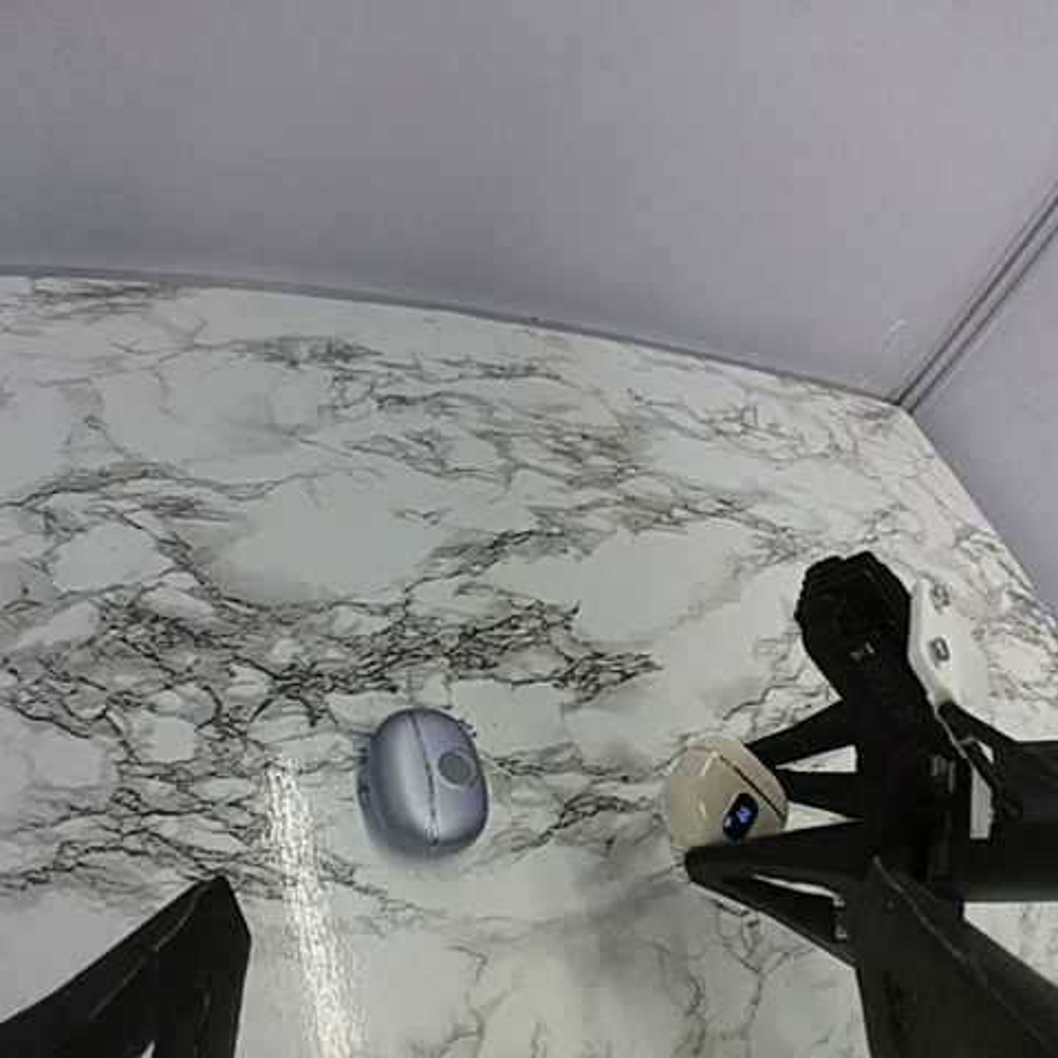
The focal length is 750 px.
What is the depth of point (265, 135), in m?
0.430
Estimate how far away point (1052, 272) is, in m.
0.705
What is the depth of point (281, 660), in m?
0.317
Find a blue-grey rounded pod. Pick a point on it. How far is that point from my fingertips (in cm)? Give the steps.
Where the fingertips would meet: pixel (549, 931), depth ≈ 9.3 cm
Blue-grey rounded pod: pixel (422, 783), depth ≈ 27.8 cm
Forward = object depth − fingertip depth = 27.8 − 9.3 = 18.5 cm
Right of the fingertips ≈ -4.8 cm
Down from the fingertips ≈ 4.0 cm
Distance = √(forward² + right² + down²) = √(18.5² + (-4.8)² + 4.0²) = 19.5 cm
